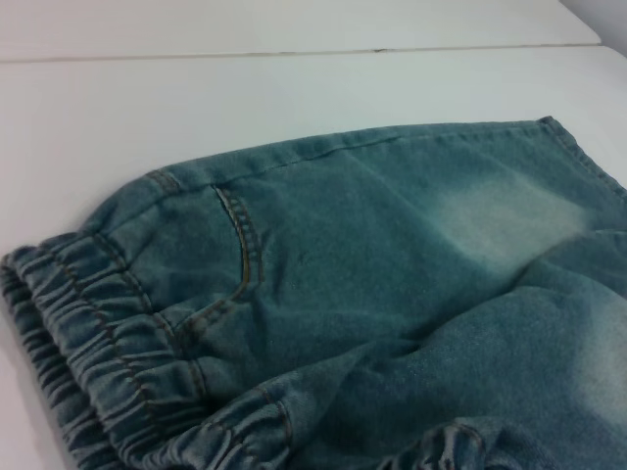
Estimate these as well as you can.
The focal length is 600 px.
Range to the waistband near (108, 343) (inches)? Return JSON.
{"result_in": 9}

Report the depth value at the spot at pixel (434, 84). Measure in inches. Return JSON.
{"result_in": 21}

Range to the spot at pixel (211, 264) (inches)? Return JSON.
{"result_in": 11}

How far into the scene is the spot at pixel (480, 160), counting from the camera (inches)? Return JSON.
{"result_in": 18}

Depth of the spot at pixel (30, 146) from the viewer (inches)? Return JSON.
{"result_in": 12}

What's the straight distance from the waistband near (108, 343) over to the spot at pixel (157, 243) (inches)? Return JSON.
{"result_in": 2}

